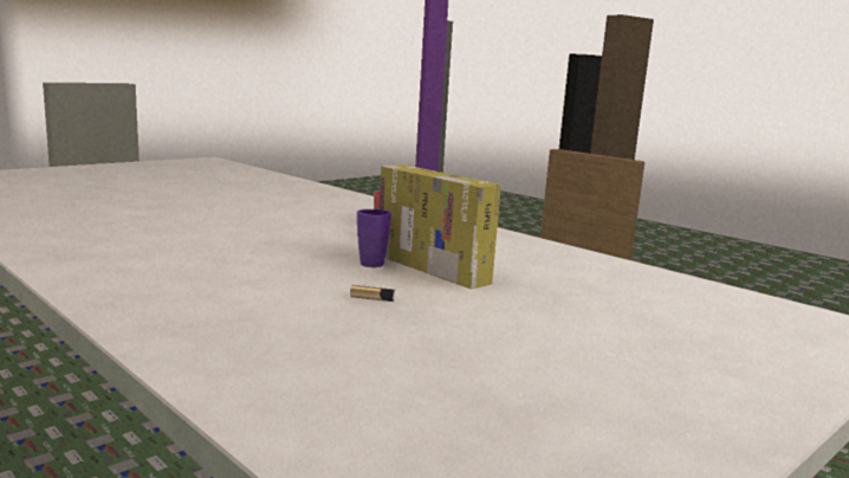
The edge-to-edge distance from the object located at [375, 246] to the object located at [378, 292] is 113mm.
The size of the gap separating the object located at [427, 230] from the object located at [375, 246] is 11mm.
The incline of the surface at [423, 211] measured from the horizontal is 90 deg.
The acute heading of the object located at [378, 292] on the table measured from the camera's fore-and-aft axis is 82 deg.
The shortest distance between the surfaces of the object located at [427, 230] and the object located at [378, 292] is 101mm.
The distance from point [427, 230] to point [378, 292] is 141mm.
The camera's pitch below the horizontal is 14 deg.
